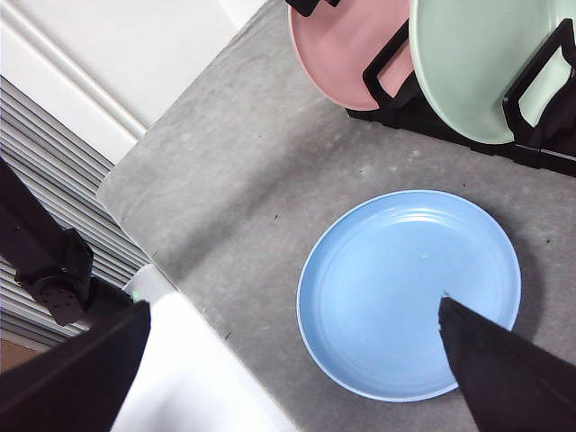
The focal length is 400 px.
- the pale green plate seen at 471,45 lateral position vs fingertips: 6.2 inches right.
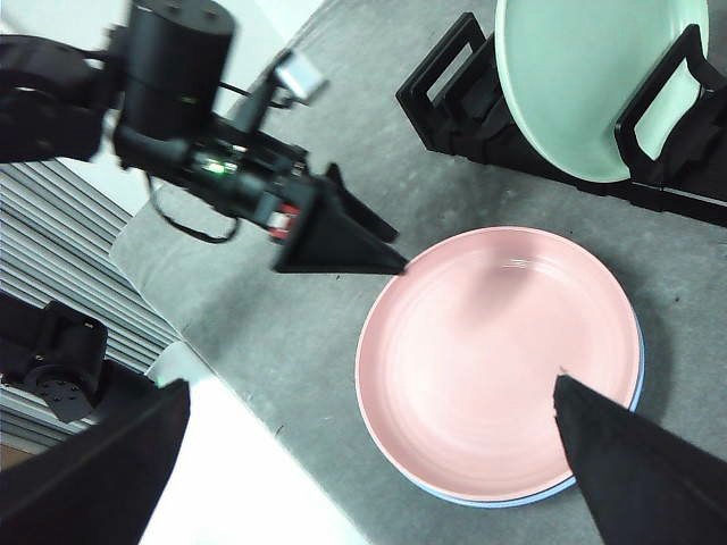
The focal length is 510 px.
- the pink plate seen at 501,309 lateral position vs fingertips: 3.9 inches right.
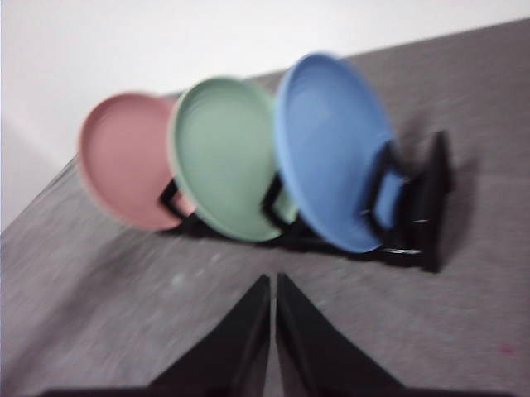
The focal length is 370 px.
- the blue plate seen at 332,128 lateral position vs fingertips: 2.5 inches right.
